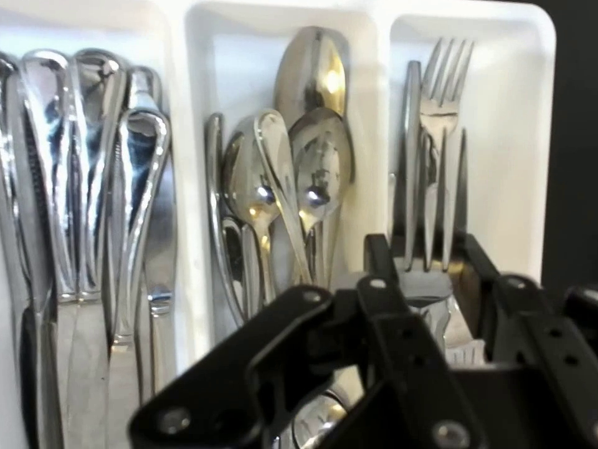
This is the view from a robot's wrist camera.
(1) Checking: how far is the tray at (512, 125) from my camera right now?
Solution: approx. 25.5 cm
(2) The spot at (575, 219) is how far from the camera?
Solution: approx. 30.5 cm
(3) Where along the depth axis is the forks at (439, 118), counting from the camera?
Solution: approx. 26.8 cm
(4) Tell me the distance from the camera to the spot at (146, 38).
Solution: approx. 23.0 cm
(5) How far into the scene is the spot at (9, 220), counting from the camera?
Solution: approx. 22.2 cm
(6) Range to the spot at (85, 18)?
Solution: approx. 21.8 cm
